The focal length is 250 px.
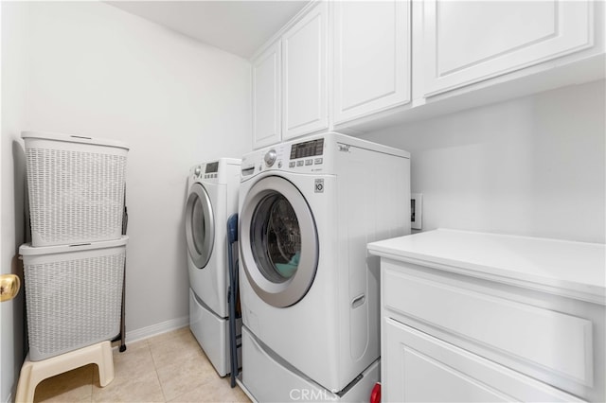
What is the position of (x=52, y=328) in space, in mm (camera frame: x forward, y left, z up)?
(1240, 1247, -634)

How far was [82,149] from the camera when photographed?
128 centimetres

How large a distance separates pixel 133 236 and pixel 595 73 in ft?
8.28

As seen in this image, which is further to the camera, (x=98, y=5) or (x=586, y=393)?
(x=98, y=5)

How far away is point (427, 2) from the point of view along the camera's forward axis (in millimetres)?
1042

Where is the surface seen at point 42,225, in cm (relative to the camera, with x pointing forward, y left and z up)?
(120, 126, -12)

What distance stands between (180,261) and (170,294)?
0.86 feet

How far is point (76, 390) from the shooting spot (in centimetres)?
136

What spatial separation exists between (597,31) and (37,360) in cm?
251

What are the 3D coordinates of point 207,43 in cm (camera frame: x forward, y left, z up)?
(215, 82, 136)

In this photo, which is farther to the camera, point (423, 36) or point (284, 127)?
point (284, 127)

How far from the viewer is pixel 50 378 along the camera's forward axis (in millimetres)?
1446

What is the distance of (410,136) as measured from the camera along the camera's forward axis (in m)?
1.46

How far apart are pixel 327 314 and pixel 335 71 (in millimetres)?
1322

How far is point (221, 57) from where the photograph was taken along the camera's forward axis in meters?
2.21

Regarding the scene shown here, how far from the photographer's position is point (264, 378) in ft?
3.84

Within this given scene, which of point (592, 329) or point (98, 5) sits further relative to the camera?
point (98, 5)

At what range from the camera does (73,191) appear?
1.27 meters

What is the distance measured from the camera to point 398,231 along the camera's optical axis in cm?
124

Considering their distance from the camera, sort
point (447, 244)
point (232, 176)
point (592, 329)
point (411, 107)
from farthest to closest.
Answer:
1. point (232, 176)
2. point (411, 107)
3. point (447, 244)
4. point (592, 329)

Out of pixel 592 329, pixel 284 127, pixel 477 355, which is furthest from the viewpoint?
pixel 284 127

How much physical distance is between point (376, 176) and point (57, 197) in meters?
1.54

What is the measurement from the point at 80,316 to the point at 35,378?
29 centimetres
